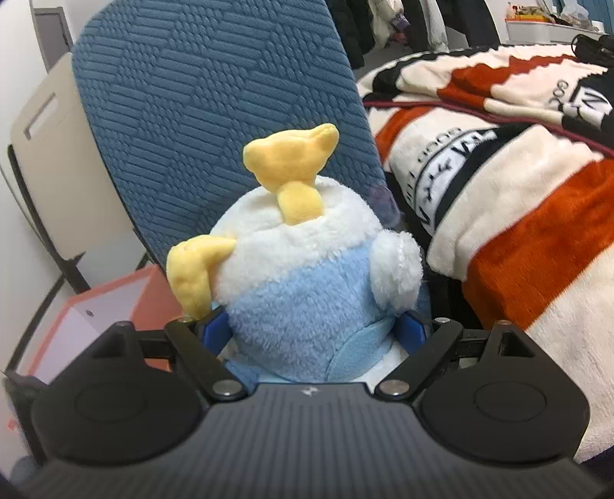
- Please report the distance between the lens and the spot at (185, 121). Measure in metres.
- 0.298 metres from the camera.
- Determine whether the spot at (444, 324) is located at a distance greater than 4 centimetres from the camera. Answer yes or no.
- yes
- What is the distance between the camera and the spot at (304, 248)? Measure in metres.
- Maybe 0.120 metres.
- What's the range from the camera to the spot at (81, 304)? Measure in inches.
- It's 16.9 inches away.
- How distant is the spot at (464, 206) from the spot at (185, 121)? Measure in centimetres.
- 30.7 centimetres
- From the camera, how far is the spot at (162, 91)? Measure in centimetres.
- Around 27.8 centimetres.
